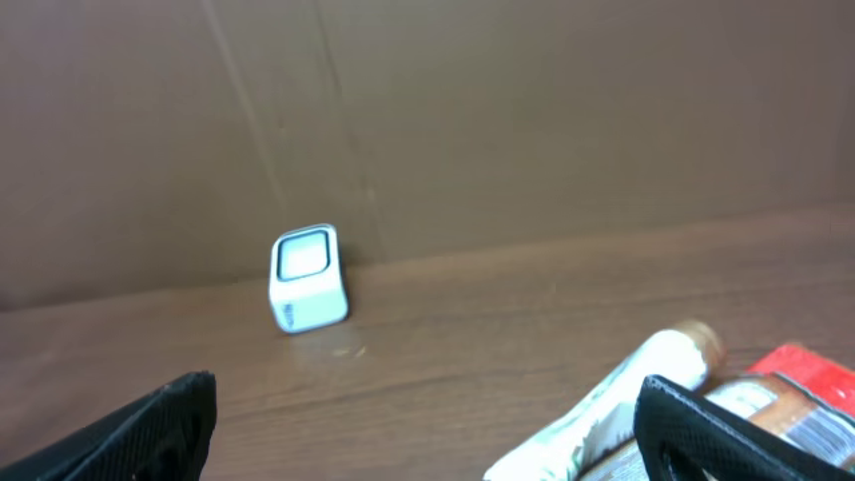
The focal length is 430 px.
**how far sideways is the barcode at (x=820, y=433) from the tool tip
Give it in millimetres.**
Right: 250 millimetres

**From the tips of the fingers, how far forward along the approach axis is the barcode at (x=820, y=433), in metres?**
0.126 metres

